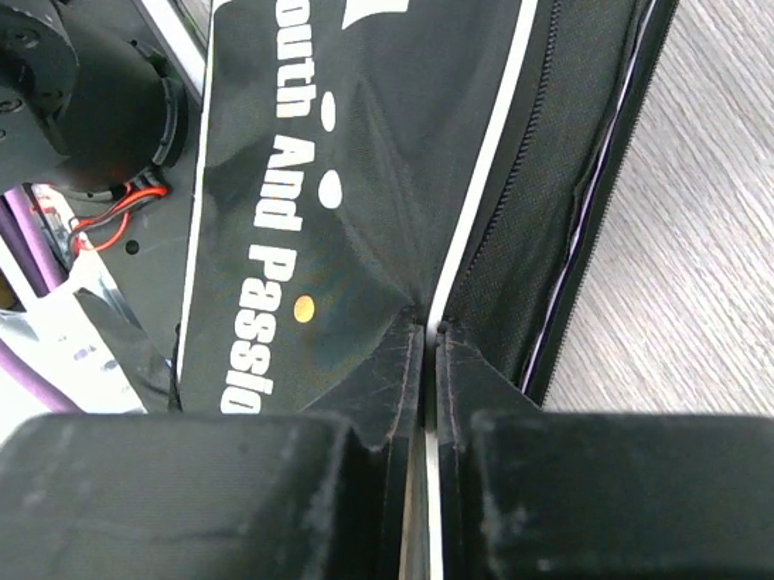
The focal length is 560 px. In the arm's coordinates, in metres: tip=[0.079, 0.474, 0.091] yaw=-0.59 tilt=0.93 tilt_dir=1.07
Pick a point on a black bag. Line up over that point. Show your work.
Black bag: pixel (426, 88)
Where the gripper would land: (429, 325)
Error right in the picture: about 0.000 m
Error up in the picture: about 0.064 m
Picture right, in the arm's axes = (cos(yaw), sin(yaw)) = (cos(-0.59), sin(-0.59)) = (0.831, -0.556)
Picture up, in the arm's axes = (-sin(yaw), cos(yaw)) = (0.556, 0.831)
Move = error right * picture right + error up * picture up = 0.000 * (0.831, -0.556) + 0.064 * (0.556, 0.831) = (0.036, 0.053) m
Target = tip + move = (0.079, 0.474) + (0.036, 0.053) = (0.115, 0.527) m
Length of the move = sqrt(0.036^2 + 0.053^2) = 0.064 m
Lined up to begin with (within 0.02 m)? 0.064 >= 0.02, so no
